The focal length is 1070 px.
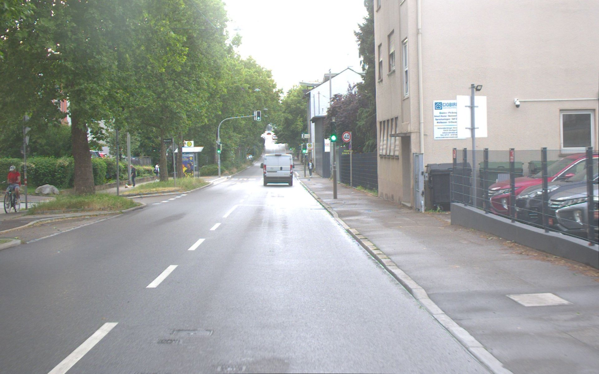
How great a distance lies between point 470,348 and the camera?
9.07 metres

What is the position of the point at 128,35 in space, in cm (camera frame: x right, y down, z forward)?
(-603, -523, 3816)

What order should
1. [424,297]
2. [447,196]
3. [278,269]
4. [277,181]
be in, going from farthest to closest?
[277,181], [447,196], [278,269], [424,297]

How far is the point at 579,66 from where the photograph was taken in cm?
3302

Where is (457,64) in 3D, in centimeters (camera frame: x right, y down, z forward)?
(493, -365, 3298)

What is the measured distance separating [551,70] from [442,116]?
12.0ft

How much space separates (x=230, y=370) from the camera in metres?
8.16

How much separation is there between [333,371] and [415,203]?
2709 cm

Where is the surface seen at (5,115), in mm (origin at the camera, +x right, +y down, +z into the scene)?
(-9755, -2246, 35691)

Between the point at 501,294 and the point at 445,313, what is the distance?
1.31 meters

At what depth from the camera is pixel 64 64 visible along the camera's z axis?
38668 millimetres

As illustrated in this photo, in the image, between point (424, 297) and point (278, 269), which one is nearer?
point (424, 297)

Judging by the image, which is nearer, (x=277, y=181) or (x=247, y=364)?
(x=247, y=364)

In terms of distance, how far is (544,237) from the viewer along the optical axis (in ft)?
56.5

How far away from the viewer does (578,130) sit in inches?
1410

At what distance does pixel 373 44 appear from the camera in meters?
47.9

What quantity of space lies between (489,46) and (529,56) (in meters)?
1.28

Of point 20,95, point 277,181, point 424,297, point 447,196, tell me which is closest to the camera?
point 424,297

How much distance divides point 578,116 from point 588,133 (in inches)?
25.8

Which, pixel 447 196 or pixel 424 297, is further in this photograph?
pixel 447 196

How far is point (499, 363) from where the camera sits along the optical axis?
331 inches

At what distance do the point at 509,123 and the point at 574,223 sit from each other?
58.5 ft

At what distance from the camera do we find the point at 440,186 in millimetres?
32164
